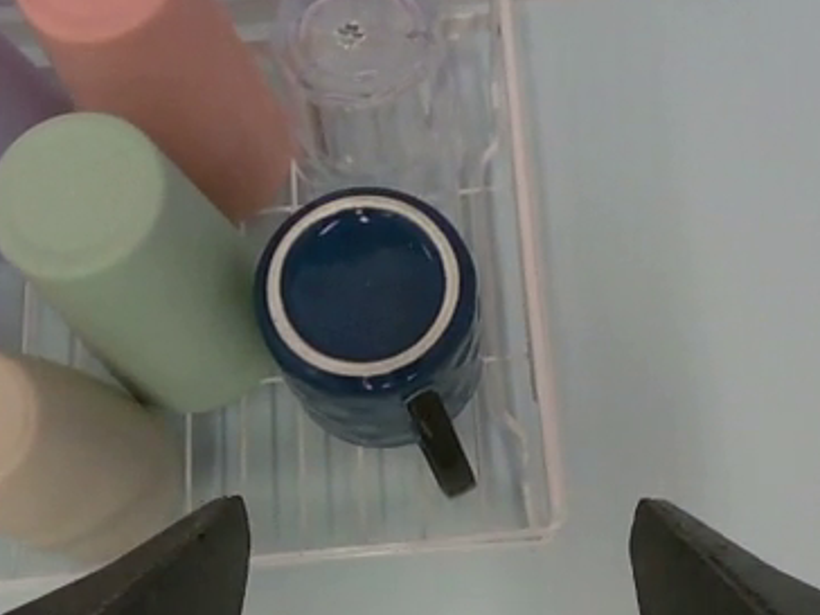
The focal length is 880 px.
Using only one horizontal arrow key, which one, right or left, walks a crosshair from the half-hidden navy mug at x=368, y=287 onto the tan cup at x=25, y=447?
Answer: Left.
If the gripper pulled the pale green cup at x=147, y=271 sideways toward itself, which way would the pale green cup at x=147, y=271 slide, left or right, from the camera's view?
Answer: Right.
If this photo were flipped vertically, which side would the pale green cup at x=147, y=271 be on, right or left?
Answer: Left.
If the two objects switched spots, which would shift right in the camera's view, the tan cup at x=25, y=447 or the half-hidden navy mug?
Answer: The tan cup.
